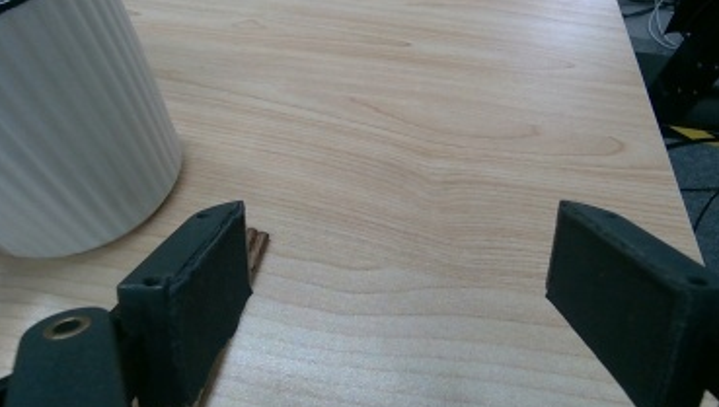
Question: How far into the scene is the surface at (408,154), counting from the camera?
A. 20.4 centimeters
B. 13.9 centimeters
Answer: A

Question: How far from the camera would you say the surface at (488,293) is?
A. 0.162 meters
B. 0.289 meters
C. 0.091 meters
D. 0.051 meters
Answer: A

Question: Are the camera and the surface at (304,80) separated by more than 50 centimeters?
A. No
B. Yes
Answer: A

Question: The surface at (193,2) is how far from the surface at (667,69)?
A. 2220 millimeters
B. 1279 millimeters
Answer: B

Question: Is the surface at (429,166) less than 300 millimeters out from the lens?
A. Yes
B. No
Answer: A

